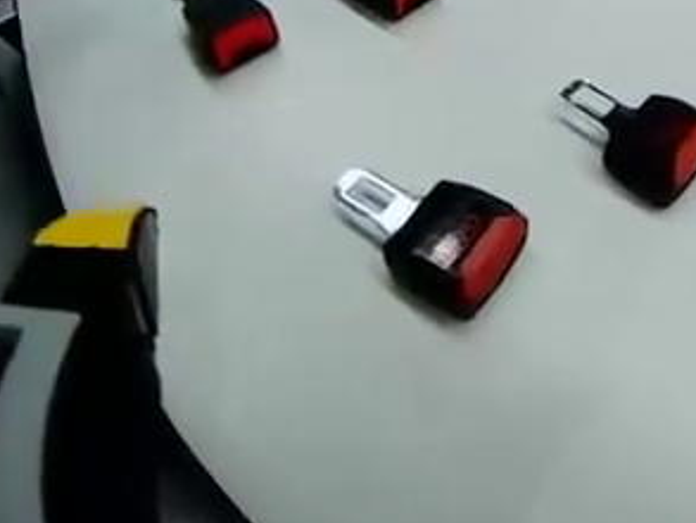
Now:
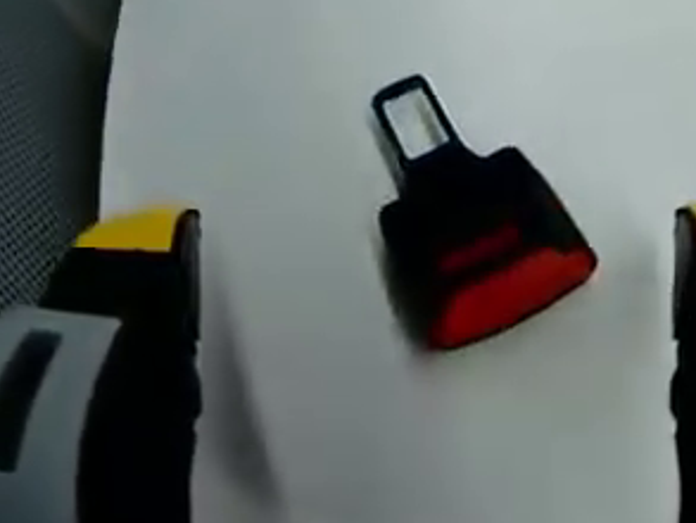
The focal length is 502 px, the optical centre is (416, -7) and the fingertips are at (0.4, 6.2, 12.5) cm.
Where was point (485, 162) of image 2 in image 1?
[431, 193]
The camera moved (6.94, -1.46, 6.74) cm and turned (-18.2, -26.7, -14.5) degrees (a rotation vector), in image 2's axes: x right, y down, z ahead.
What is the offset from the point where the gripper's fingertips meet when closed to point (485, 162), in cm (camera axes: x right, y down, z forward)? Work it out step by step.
In image 1: (431, 193)
Lens distortion: small
Without the rotation = (431, 193) rotated by (18.2, 26.7, 14.5) degrees = (640, 63)
Shift in x = 640 − 485 = 155 px
Pixels from centre = 640 − 416 = 224 px
Depth = (focal length × move right − pixels from centre × move ahead) ÷ shift = (502 × 6.94 − 224 × 6.74) ÷ 155 = (3483.88 − 1509.76) ÷ 155 = 1974.12 ÷ 155 = 12.7 cm
Right of the camera ≈ 1.8 cm
Down from the camera ≈ 4.5 cm
Offset = (right, down, depth) − fingertips = (1.8, 4.5, 12.7) − (0.4, 6.2, 12.5) = (1.4, -1.7, 0.2) cm
Between the fingers? maybe
